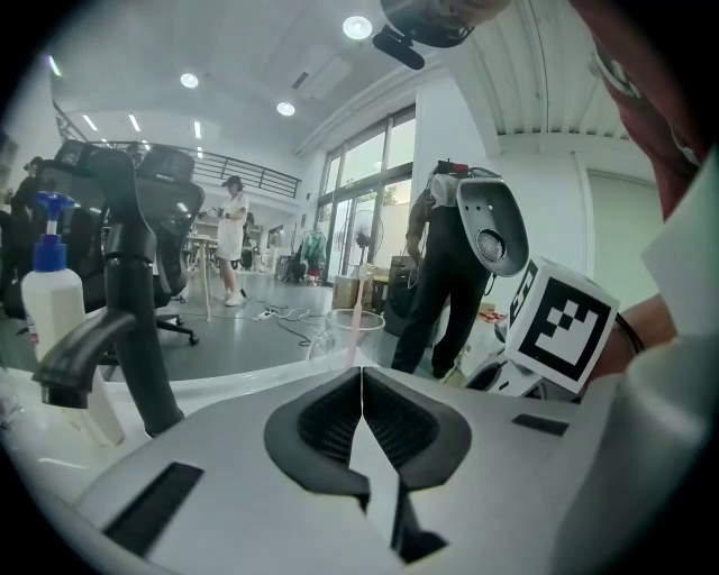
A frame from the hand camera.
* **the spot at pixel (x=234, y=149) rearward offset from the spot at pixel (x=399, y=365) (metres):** 2.75
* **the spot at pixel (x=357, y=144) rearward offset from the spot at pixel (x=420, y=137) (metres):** 1.70
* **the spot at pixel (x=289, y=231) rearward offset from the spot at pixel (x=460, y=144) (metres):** 3.69
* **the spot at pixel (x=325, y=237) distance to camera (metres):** 4.58
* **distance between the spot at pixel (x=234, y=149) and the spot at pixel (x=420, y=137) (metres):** 5.44
